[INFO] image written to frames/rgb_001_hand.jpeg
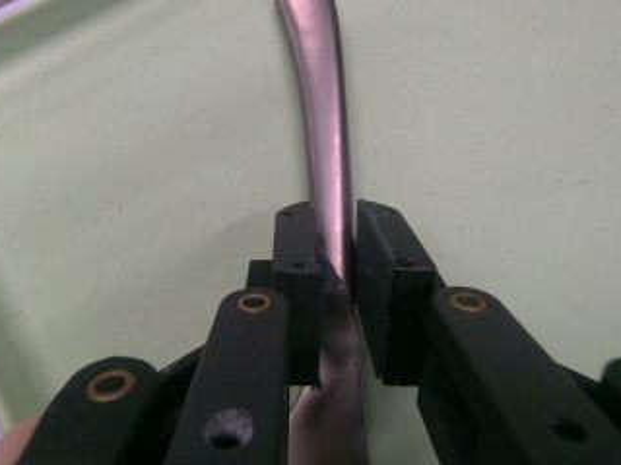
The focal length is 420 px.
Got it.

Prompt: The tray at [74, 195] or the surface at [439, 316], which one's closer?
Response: the surface at [439, 316]

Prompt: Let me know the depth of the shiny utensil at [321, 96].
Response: about 10.7cm

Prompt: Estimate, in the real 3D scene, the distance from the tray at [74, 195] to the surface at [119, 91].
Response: about 3.7cm

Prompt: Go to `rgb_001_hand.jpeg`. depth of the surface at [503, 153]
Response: about 12.7cm

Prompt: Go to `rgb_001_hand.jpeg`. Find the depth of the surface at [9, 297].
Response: about 10.5cm

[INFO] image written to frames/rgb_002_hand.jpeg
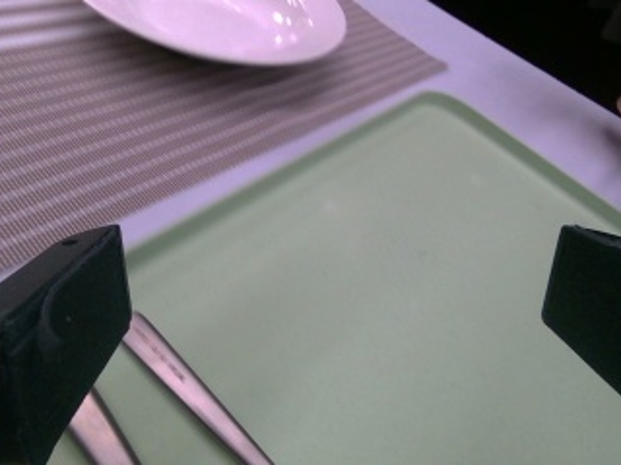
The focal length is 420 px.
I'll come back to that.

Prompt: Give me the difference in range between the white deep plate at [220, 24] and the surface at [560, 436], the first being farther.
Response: about 13.4cm

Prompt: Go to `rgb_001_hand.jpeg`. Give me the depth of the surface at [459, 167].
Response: about 12.5cm

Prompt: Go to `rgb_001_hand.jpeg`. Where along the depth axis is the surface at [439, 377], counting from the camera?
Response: about 7.2cm

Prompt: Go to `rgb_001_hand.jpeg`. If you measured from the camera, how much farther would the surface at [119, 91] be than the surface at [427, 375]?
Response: about 5.4cm

